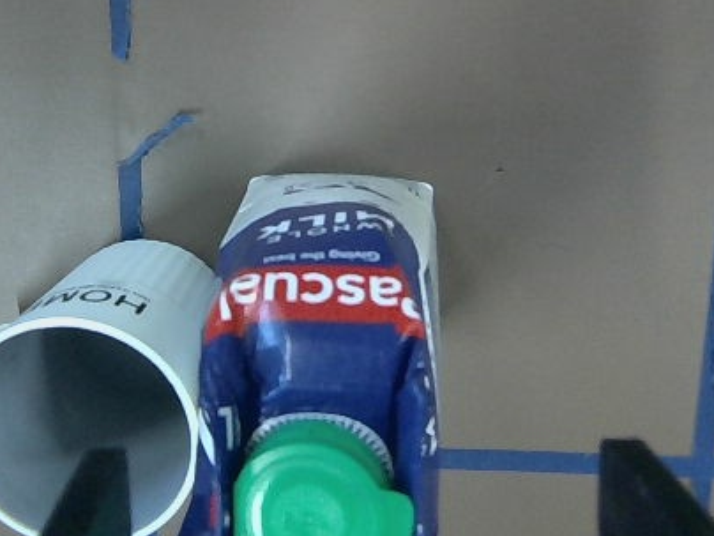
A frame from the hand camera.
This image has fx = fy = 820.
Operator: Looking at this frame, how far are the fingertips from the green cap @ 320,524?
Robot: 0.5 in
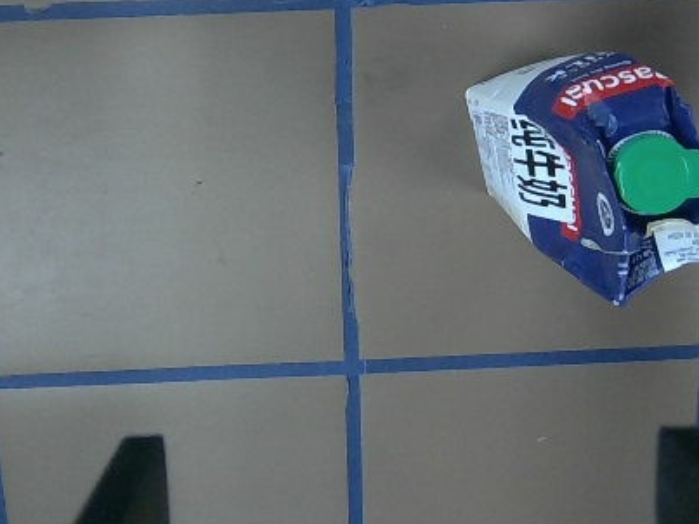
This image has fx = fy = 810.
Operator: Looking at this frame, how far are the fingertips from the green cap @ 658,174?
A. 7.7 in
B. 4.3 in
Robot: A
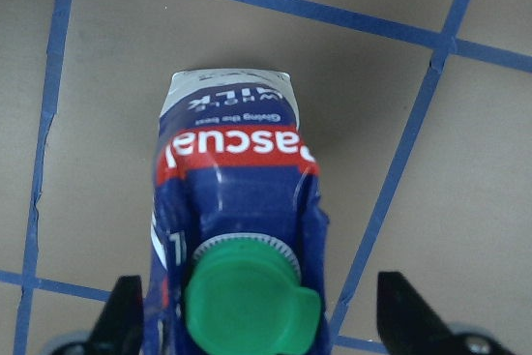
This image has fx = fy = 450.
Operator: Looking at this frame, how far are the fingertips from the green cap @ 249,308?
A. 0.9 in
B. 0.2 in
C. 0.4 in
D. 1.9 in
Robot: D
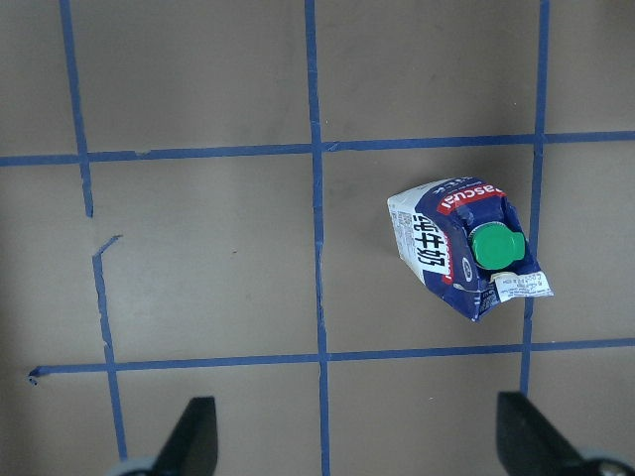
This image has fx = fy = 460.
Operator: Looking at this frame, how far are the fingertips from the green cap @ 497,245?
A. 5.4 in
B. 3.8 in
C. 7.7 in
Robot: C
